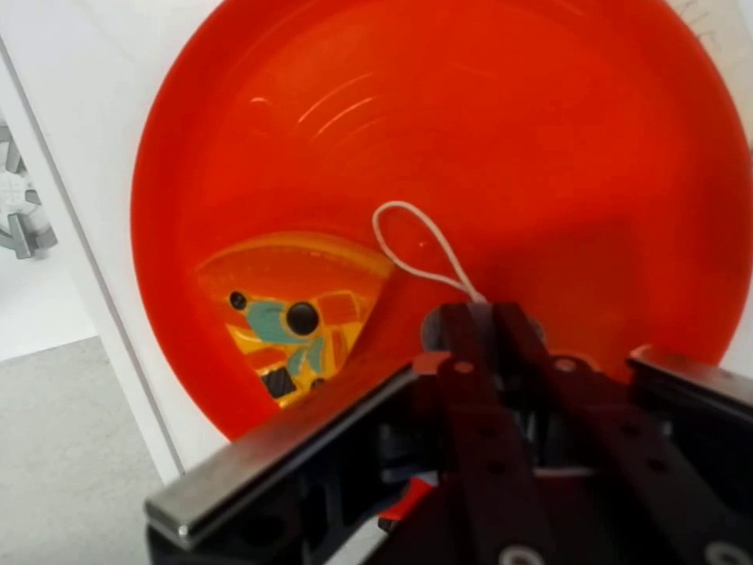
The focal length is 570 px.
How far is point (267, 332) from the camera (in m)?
0.183
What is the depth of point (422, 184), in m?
0.184
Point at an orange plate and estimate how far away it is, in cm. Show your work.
Location: (530, 114)
Opposite edges: (133, 234), (743, 137)
Apparent span = sqrt((743 - 133)^2 + (234 - 137)^2) = 618 px
Real span ≈ 17.8 cm
Distance = focal length * real span / apparent span = 570 * 17.8 / 618 = 16.4 cm
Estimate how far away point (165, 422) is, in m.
0.225
